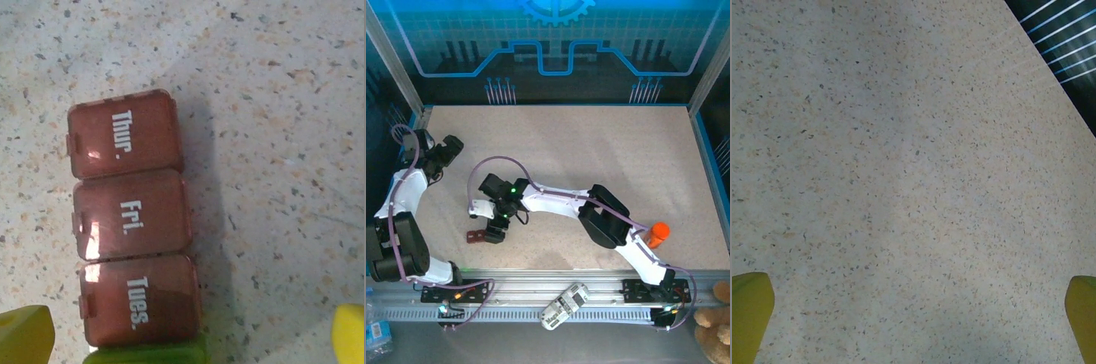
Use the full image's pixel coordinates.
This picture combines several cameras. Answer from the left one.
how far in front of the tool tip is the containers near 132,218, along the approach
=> About 2.8 centimetres.
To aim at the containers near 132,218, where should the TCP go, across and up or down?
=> 2.0 centimetres to the left, 1.8 centimetres up.
